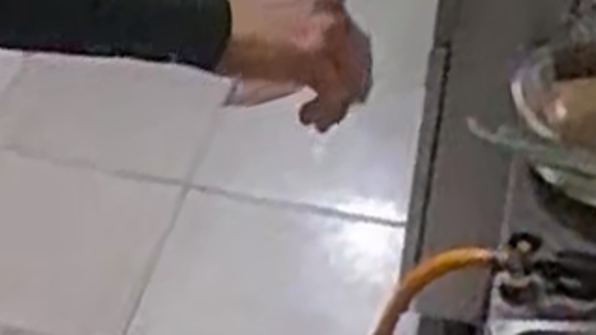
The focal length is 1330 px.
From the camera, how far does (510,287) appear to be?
1251 millimetres

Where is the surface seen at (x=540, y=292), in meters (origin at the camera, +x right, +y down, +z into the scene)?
(0.223, 0.115, 1.237)

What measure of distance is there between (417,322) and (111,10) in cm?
136.8

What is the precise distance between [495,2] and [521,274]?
504 millimetres

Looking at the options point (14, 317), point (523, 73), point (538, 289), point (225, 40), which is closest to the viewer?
point (225, 40)

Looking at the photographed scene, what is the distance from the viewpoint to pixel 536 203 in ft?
4.588

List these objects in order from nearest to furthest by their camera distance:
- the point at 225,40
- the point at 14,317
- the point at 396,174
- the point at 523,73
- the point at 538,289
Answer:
the point at 225,40
the point at 538,289
the point at 523,73
the point at 396,174
the point at 14,317

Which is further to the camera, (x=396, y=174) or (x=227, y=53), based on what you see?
(x=396, y=174)

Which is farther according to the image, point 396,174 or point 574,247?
point 396,174

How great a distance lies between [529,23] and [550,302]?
0.514 m

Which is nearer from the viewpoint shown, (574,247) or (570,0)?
(574,247)

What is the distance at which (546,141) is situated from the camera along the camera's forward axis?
1376mm

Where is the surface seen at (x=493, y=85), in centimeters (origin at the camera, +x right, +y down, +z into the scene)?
(25.6, -10.8, 174.9)

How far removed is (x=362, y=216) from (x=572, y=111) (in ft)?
3.258

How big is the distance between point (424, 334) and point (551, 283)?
2.676 ft

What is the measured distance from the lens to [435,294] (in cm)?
196.7

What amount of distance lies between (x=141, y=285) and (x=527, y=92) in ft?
4.531

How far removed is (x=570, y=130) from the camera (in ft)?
4.645

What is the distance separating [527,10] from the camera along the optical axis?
1643 mm

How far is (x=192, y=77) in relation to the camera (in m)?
2.476

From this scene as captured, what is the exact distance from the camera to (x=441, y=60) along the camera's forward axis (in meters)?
1.759

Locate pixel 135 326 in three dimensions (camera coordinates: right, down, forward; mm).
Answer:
(-320, 314, 2622)

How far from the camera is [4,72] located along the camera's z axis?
103.62 inches
